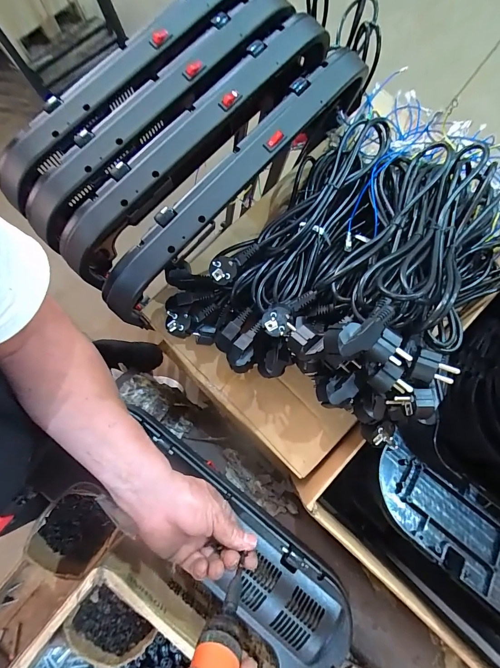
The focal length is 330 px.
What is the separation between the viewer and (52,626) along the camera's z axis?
0.486 m

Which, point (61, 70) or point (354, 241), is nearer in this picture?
point (354, 241)

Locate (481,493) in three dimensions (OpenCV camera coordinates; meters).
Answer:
(0.304, 0.210, 0.431)

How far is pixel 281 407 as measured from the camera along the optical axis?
0.471m

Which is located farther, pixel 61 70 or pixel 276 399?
pixel 61 70

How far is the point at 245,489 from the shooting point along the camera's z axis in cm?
50.2

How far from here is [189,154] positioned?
15.93 inches

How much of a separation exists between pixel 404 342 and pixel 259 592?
1.221 ft

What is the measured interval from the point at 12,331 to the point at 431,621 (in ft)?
1.890

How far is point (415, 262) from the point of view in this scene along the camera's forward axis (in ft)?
1.150

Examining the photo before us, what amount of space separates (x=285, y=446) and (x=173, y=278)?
0.918ft

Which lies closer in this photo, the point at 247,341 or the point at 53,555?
the point at 247,341

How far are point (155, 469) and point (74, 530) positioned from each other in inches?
17.44

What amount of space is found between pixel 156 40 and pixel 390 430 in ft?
1.896

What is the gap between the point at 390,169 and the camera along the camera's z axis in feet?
1.473

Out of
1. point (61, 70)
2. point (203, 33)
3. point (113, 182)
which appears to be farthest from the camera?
point (61, 70)

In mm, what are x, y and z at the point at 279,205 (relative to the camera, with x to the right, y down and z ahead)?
(46, -202, 515)

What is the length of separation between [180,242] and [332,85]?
0.899ft

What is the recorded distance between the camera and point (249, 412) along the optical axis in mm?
471

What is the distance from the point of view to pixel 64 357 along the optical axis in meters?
0.365

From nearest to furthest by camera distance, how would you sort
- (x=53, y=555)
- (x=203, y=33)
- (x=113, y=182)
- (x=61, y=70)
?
1. (x=113, y=182)
2. (x=203, y=33)
3. (x=53, y=555)
4. (x=61, y=70)

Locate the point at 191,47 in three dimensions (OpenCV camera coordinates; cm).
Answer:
(-7.5, -36.8, 42.2)

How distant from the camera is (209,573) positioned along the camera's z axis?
0.355 metres
